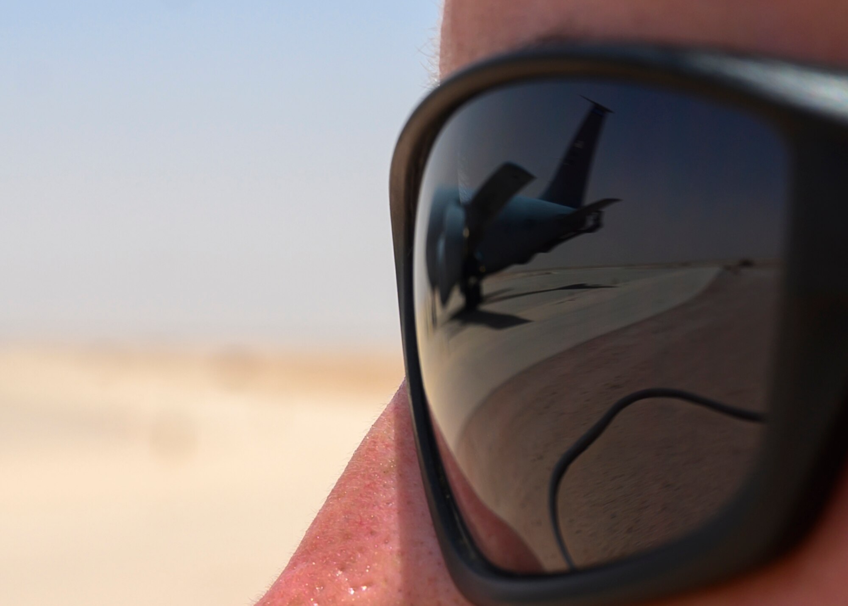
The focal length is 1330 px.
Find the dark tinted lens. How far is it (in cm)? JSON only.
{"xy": [596, 314], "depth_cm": 12.0}
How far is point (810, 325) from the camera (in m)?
0.10
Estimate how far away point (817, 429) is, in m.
0.10
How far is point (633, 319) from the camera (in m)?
0.12
